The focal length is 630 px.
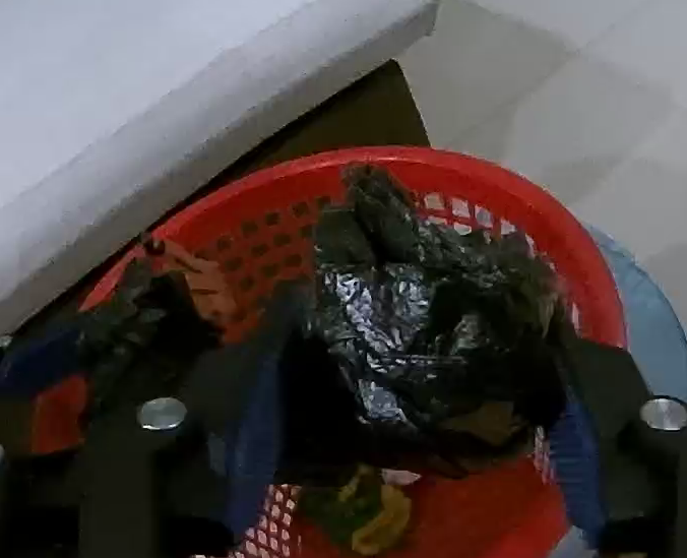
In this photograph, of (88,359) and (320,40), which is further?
(320,40)

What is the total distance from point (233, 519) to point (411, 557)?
0.28 m

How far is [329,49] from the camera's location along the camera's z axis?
0.47 m

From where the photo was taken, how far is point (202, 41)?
46.1 cm

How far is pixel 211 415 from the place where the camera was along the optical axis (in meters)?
0.09

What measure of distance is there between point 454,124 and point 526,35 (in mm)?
250

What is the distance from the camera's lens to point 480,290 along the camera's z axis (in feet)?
0.33

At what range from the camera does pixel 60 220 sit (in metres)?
0.43

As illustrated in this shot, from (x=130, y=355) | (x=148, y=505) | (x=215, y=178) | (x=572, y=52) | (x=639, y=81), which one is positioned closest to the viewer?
(x=148, y=505)

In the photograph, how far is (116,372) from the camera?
16.5 cm

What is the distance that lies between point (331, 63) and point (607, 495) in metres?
0.45

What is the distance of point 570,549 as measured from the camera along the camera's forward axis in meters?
0.30

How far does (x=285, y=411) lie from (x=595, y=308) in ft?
0.39

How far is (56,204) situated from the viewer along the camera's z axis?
430mm

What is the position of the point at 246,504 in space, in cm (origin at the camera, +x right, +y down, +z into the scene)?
(-1.3, 2.9, 7.7)

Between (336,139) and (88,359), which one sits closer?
(88,359)

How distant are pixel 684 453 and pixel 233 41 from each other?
1.465 feet

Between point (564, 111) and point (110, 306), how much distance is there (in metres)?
0.85

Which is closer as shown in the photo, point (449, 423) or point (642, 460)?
point (642, 460)

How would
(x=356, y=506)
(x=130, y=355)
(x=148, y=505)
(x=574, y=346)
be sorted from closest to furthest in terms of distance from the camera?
(x=148, y=505) < (x=574, y=346) < (x=130, y=355) < (x=356, y=506)

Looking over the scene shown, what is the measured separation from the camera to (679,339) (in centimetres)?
33.7

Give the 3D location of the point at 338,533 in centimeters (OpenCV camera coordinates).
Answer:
(-0.5, 13.6, 31.7)

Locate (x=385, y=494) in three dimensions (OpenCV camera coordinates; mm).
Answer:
(20, 117, 326)
